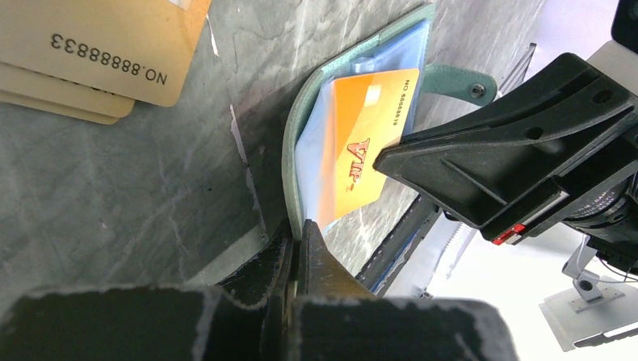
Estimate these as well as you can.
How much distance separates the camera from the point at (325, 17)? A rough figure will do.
13 cm
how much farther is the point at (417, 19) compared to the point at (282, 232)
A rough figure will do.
7 cm
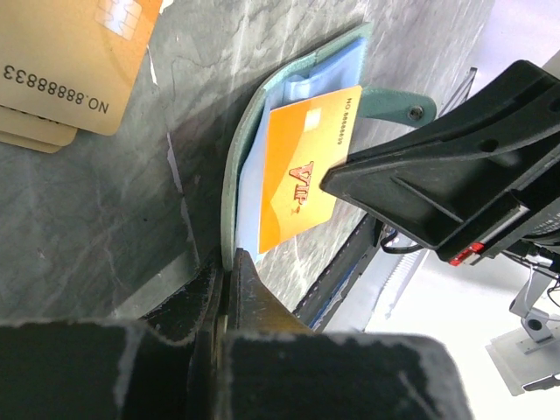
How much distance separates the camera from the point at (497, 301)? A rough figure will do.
96 cm
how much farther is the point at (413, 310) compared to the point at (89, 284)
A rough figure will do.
87 cm
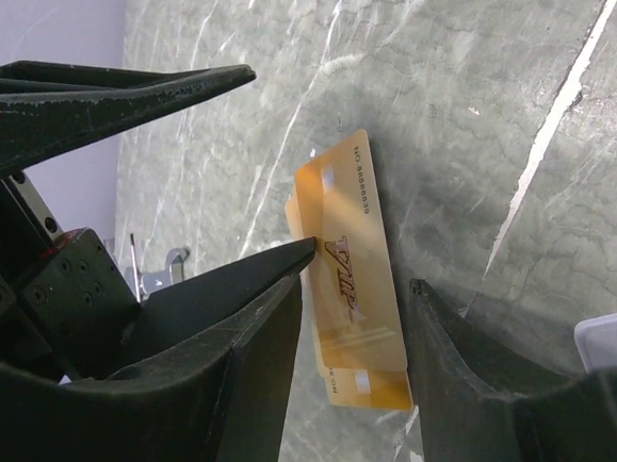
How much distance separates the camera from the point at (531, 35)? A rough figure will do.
11 cm
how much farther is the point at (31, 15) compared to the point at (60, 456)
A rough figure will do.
46 cm
